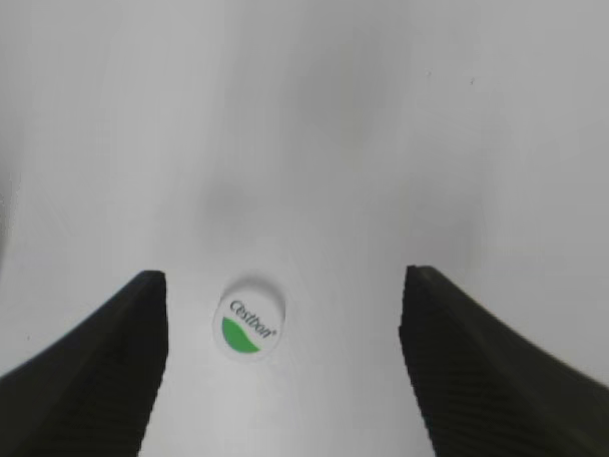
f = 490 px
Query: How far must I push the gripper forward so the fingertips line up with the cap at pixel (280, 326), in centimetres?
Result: Close to 8 centimetres.
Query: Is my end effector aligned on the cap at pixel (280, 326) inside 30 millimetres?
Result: No
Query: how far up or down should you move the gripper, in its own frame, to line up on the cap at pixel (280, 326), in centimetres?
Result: Move 7 centimetres down.
